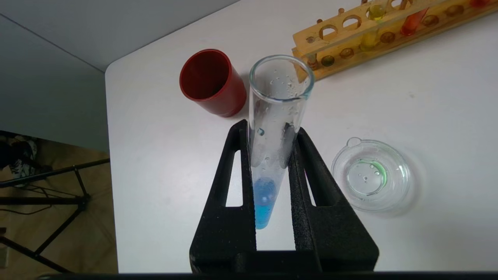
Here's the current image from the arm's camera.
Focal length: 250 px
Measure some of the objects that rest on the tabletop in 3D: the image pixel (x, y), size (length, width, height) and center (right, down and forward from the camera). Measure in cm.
red plastic cup: [208, 78]; [8.5, 8.2, 9.3]; [-4.8, -8.3, 39.7] cm

